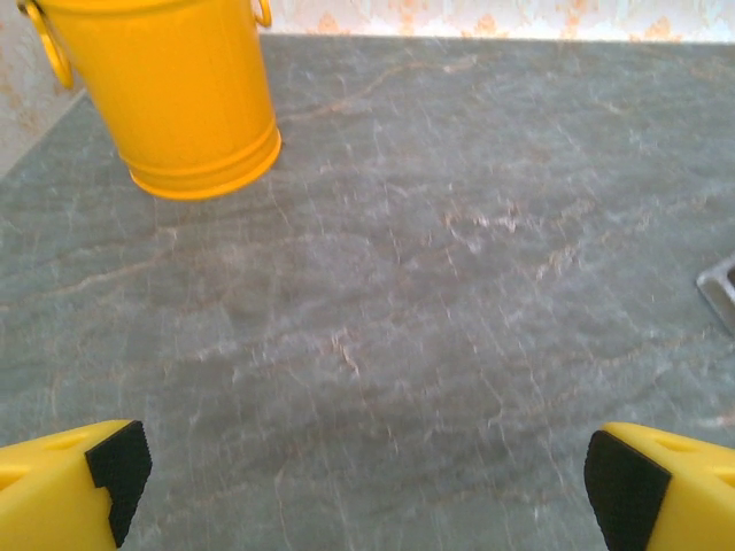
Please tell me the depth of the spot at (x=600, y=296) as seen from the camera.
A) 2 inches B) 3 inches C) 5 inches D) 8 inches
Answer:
D
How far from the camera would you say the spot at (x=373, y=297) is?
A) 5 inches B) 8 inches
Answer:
B
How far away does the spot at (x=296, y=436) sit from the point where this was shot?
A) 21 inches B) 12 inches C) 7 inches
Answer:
C
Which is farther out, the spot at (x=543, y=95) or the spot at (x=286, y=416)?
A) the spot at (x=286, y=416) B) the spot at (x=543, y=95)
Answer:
B
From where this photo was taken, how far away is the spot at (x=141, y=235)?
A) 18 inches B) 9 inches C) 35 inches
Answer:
B
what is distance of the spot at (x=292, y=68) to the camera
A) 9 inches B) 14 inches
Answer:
B
